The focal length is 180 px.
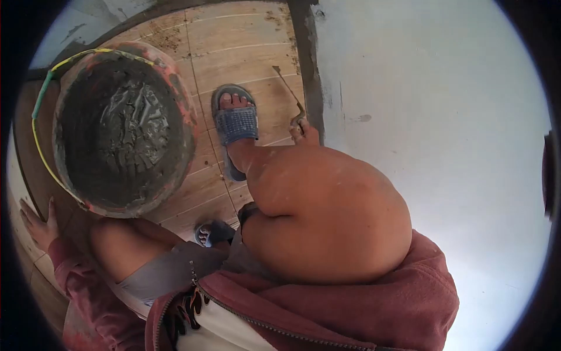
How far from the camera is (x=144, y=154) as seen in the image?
308 mm

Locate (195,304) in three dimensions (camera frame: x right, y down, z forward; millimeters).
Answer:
(-97, 144, 146)

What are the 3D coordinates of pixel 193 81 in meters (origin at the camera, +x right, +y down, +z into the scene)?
(-0.221, -0.235, 0.359)

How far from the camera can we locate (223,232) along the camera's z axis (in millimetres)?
555

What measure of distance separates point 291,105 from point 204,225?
459mm

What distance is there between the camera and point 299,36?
0.433 m

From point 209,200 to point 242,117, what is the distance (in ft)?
0.877

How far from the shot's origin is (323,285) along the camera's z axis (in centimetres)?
12.7

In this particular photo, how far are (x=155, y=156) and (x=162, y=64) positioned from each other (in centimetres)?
22.1

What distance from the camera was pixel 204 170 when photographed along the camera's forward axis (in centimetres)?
47.1

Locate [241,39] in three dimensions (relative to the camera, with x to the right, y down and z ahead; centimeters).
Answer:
(-11.1, -36.4, 36.8)

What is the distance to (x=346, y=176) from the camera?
140mm

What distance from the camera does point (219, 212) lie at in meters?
0.539

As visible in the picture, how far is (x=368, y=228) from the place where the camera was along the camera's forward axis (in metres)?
0.114

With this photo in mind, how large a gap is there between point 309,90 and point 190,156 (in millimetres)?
413

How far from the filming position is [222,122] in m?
0.404
